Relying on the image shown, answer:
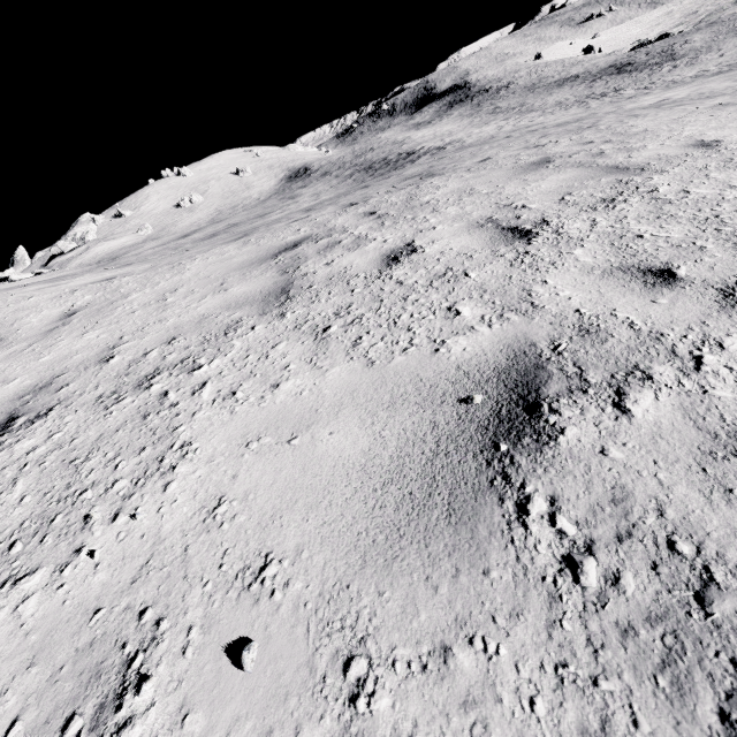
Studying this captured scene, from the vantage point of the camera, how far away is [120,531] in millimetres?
1442

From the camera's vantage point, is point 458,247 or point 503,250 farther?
point 458,247

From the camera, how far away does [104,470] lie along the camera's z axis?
1.79 m

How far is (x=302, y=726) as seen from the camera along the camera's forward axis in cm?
84

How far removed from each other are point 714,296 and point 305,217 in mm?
6516

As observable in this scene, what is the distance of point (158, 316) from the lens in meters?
3.65

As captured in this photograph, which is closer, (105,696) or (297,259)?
(105,696)

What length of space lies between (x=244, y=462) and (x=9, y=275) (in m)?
8.95

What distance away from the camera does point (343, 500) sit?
1.32 metres

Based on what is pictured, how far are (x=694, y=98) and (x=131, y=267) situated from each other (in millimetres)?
15155

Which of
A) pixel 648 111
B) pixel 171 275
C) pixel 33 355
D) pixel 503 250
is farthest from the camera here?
pixel 648 111

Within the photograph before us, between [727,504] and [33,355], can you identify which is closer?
[727,504]

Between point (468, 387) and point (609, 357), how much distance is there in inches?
24.6

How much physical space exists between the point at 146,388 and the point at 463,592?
89.2 inches

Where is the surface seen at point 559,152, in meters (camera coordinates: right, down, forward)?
(3.20, -3.63, 6.19)

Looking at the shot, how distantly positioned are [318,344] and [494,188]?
13.2 ft

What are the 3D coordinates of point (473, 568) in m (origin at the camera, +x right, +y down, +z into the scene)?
(0.29, 0.56, 1.03)

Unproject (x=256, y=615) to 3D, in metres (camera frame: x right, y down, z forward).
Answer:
(-0.32, 0.71, 1.06)

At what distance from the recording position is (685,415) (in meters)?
1.28

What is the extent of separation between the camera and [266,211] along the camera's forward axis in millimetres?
53219

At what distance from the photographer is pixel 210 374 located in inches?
93.1

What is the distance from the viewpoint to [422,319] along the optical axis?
2320mm

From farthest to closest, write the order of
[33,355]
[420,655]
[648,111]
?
1. [648,111]
2. [33,355]
3. [420,655]
